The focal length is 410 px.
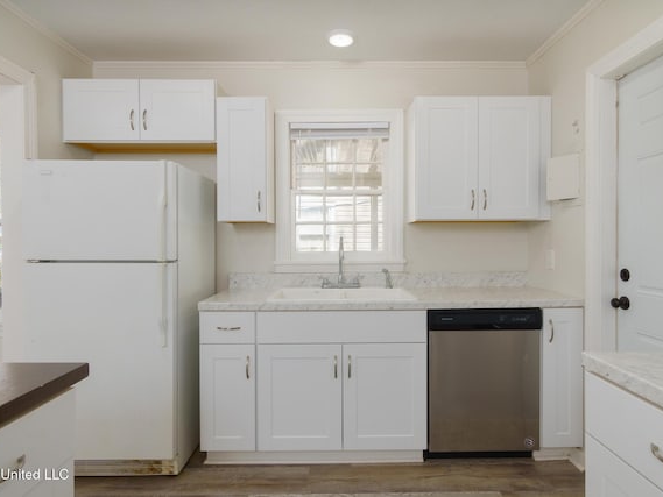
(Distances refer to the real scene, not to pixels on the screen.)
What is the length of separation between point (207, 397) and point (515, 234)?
235cm

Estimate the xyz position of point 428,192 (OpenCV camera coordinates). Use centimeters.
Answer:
(63, -36, 262)

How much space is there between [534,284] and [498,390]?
3.08 feet

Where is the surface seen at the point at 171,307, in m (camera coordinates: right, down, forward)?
(-0.86, 0.32, 2.20)

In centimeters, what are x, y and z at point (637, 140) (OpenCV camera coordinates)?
(151, -53, 197)

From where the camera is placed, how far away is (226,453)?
7.72 ft

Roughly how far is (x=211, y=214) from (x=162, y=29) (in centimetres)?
116

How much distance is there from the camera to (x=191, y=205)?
2442 mm

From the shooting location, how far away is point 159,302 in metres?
2.16

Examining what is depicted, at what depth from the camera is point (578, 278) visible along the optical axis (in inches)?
91.4

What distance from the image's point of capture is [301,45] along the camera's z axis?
2.69 meters

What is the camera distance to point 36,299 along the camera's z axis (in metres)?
2.17

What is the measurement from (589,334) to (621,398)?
1.30m

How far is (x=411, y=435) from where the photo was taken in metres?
2.29

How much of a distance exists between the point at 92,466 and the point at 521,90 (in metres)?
3.66

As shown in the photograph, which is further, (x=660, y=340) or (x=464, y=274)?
(x=464, y=274)

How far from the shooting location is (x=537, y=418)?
229 centimetres

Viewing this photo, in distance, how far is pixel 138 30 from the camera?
8.16ft

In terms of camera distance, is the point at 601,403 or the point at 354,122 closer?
the point at 601,403

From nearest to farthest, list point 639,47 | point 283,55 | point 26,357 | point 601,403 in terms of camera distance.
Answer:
point 601,403
point 639,47
point 26,357
point 283,55

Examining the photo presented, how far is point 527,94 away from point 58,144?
321cm

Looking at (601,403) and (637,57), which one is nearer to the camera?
(601,403)

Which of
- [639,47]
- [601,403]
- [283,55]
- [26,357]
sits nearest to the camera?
[601,403]
